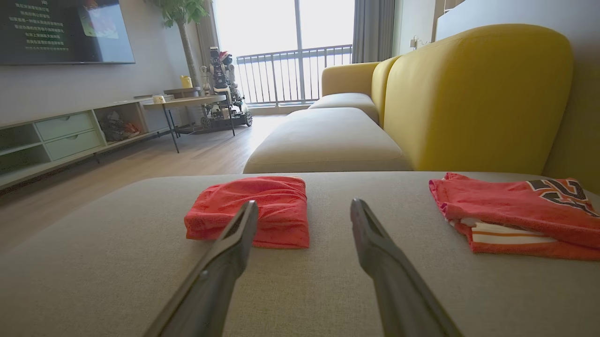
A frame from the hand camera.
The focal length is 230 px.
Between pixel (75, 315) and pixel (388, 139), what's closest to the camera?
pixel (75, 315)

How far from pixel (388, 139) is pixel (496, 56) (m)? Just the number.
0.4

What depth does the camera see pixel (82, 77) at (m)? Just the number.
2.2

